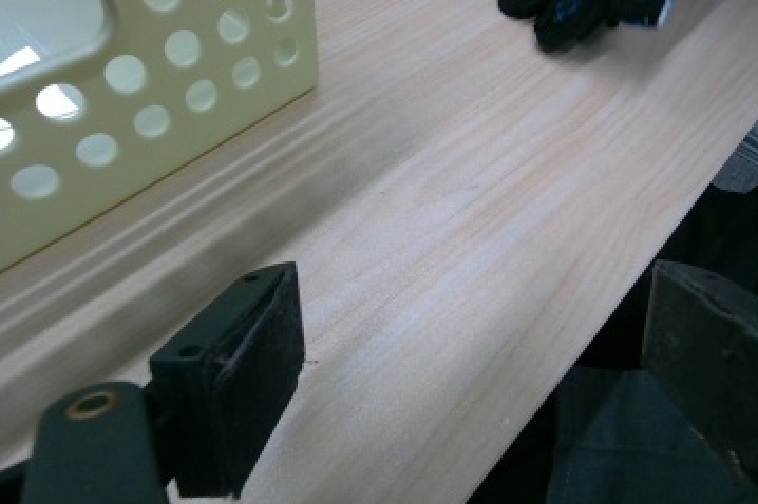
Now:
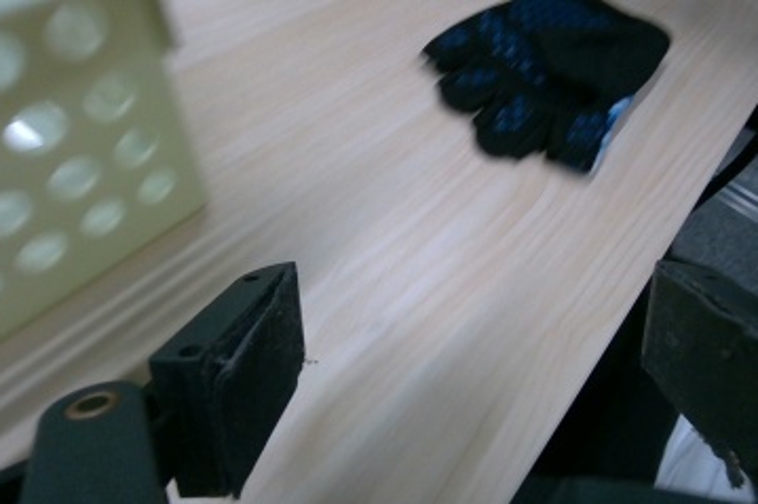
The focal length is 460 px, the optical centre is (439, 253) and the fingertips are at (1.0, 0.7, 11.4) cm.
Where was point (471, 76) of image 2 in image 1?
out of view
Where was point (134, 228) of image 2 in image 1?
[253, 100]
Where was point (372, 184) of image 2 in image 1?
[458, 78]
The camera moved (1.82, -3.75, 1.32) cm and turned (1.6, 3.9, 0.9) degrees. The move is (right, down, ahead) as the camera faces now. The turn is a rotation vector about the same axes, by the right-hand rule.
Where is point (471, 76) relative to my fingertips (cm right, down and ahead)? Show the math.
Same point in image 1: out of view, so can't triangulate
Estimated depth ≈ 20.0 cm
Right of the camera = (x − centre x) × depth ÷ focal length = (471 − 439) × 20.0 ÷ 460 = 1.4 cm
Down from the camera = (y − centre y) × depth ÷ focal length = (76 − 253) × 20.0 ÷ 460 = -7.7 cm
Offset = (right, down, depth) − fingertips = (1.4, -7.7, 20.0) − (1.0, 0.7, 11.4) = (0.4, -8.4, 8.6) cm
Would closing now pinch that exact spot? no
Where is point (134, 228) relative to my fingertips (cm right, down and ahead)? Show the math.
Same point in image 1: (253, 100)
Lens distortion: small
Corrected for the turn = (253, 100) rotated by (-1.6, -3.9, -0.9) degrees = (215, 113)
Disparity in y = 113 − 228 = -115 px
Pixels from centre = 113 − 253 = -140 px
Depth = (focal length × move down − pixels from centre × move ahead) ÷ disparity = (460 × (-3.75) − (-140) × 1.32) ÷ (-115) = (-1725 − (-184.8)) ÷ (-115) = -1540.2 ÷ (-115) = 13.4 cm
Right of the camera = (x − centre x) × depth ÷ focal length = (134 − 439) × 13.4 ÷ 460 = -8.9 cm
Down from the camera = (y − centre y) × depth ÷ focal length = (228 − 253) × 13.4 ÷ 460 = -0.7 cm
Offset = (right, down, depth) − fingertips = (-8.9, -0.7, 13.4) − (1.0, 0.7, 11.4) = (-9.9, -1.4, 2.0) cm
Would closing now pinch that exact spot? no
